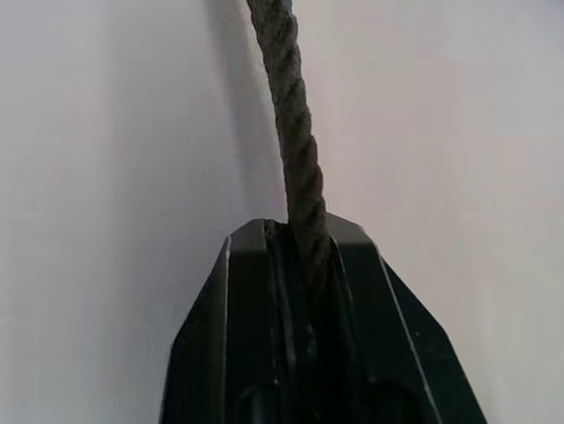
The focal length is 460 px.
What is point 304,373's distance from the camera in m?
0.06

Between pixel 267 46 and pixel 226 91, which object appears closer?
pixel 267 46

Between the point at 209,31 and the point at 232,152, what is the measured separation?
1.29 inches

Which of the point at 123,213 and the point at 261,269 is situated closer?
the point at 261,269

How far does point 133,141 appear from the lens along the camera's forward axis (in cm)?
11.3

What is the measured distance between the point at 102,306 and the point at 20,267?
0.074 ft

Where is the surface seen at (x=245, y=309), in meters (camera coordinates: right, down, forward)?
(-0.005, 0.013, 0.061)

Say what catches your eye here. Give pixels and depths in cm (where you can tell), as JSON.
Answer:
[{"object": "braided belt", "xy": [282, 84], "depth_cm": 7.5}, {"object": "white table", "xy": [41, 145]}]

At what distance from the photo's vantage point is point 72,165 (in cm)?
11.1

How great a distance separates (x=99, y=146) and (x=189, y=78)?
0.093ft

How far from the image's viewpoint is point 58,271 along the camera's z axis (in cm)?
10.7

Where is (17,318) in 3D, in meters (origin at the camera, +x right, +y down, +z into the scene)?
(-0.061, 0.025, 0.105)

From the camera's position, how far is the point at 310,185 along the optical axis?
2.87 inches

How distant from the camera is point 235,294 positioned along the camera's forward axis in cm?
6.3

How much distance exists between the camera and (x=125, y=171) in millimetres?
111

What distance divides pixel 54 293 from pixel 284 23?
79 mm

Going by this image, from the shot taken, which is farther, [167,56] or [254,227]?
[167,56]

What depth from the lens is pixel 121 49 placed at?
4.55 inches
